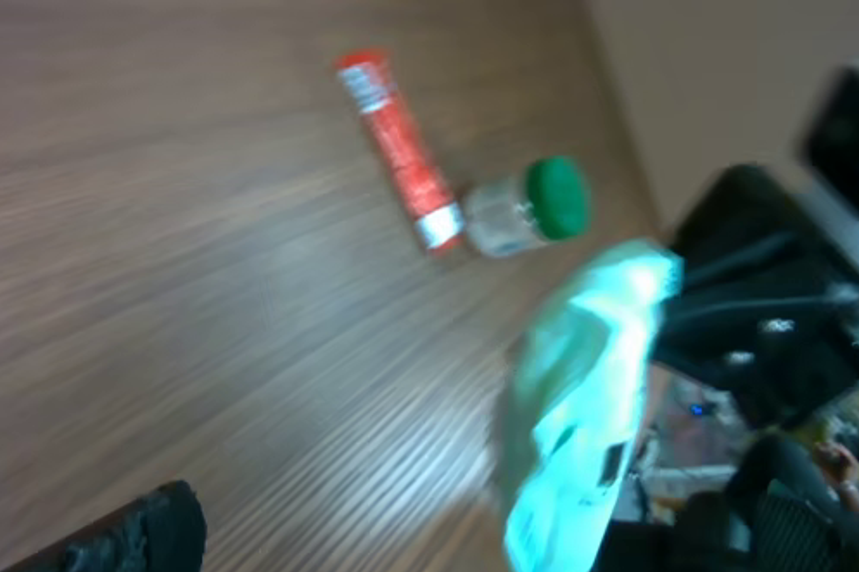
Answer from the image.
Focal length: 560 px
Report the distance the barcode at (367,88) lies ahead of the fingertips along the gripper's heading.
0.355 m
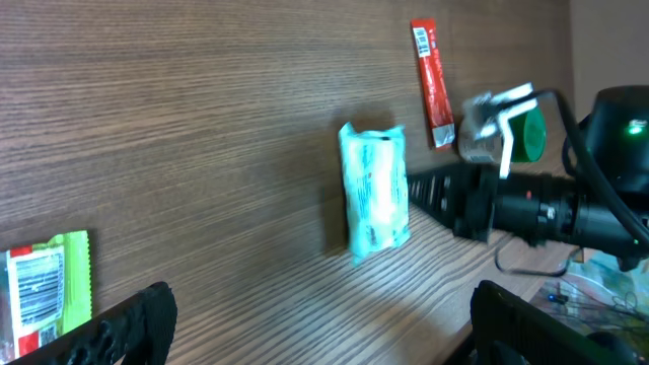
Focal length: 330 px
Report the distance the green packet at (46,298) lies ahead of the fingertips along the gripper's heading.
0.051 m
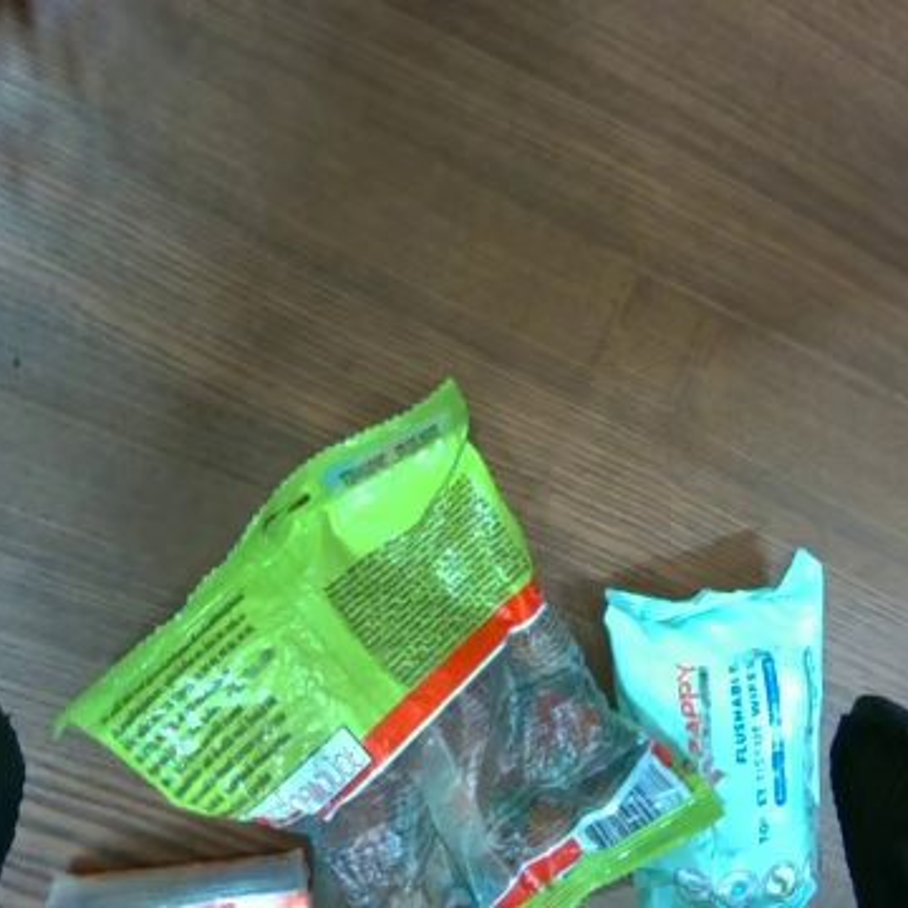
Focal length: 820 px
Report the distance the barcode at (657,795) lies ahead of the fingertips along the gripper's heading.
0.112 m
